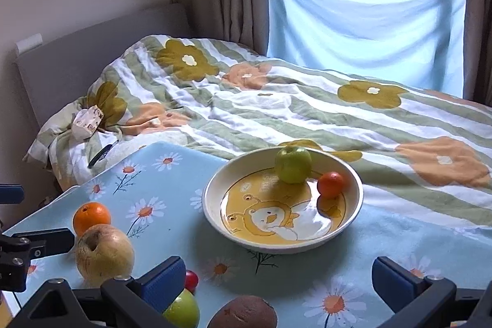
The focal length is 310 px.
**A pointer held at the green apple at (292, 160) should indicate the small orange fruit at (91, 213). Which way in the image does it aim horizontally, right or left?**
left

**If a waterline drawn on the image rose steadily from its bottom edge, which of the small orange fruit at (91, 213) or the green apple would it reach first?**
the small orange fruit

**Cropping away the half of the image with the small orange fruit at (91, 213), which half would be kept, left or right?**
right

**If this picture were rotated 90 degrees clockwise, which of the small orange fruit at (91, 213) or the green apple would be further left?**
the small orange fruit

